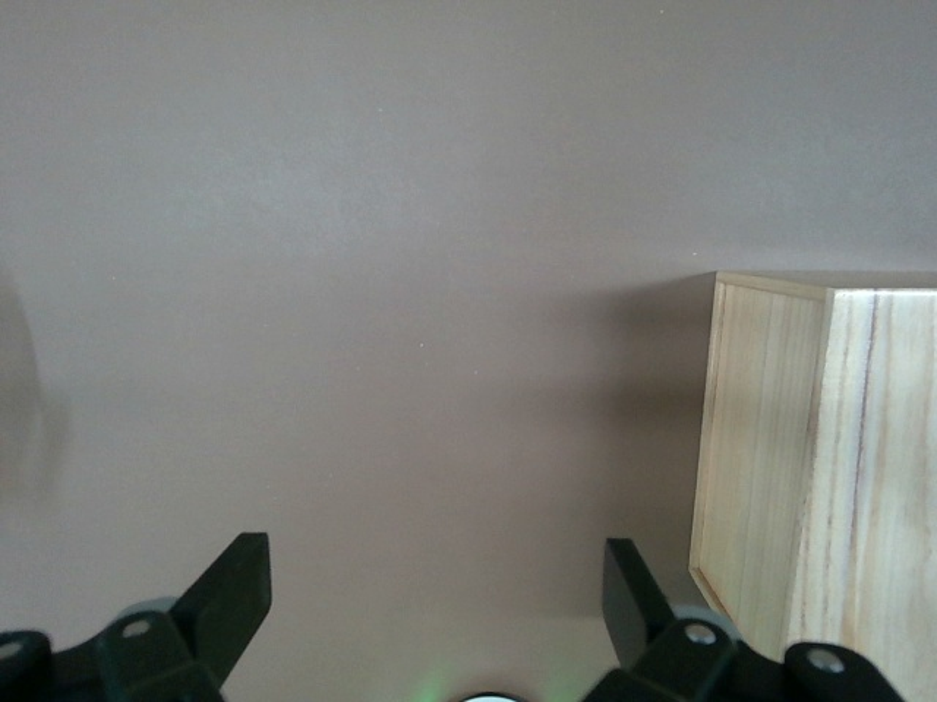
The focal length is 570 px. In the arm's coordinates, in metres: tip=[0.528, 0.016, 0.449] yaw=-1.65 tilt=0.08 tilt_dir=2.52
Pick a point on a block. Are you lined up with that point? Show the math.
Block: pixel (814, 547)
Spot straight below the gripper: (481, 347)
Gap right in the image ≈ 0.253 m
Gap up in the image ≈ -0.125 m
Image right, in the arm's axes = (cos(yaw), sin(yaw)) = (cos(-1.65), sin(-1.65)) = (-0.079, -0.997)
Image up, in the arm's axes = (-sin(yaw), cos(yaw)) = (0.997, -0.079)
Move = gap right × image right + gap up × image up = 0.253 × (-0.079, -0.997) + (-0.125) × (0.997, -0.079) = (-0.145, -0.242) m
Target = tip + move = (0.528, 0.016) + (-0.145, -0.242) = (0.383, -0.226) m
Distance to move = √((-0.145)² + (-0.242)²) = 0.282 m
Lined up (within 0.02 m)? 0.282 ≥ 0.02, so no
